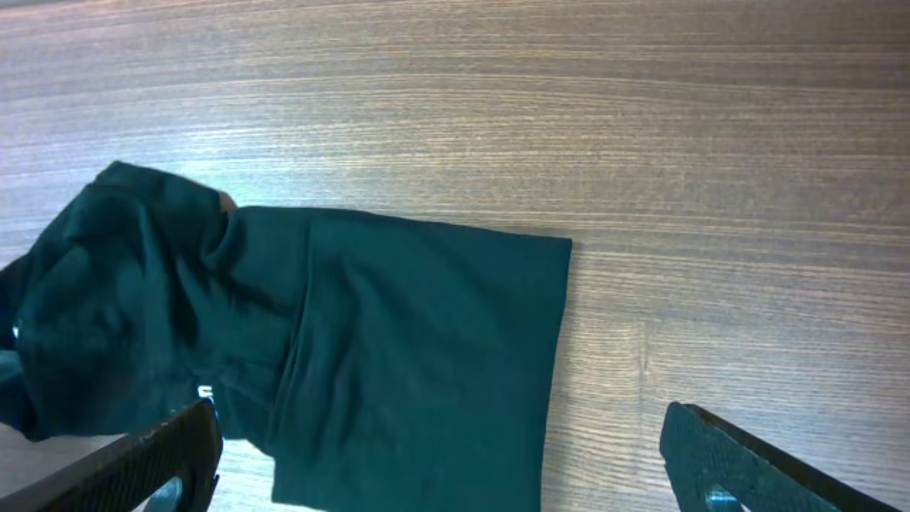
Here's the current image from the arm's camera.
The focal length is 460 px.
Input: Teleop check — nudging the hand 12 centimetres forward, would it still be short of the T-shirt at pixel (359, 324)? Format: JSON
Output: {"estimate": true}
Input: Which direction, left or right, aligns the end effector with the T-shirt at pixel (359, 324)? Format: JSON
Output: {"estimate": "left"}
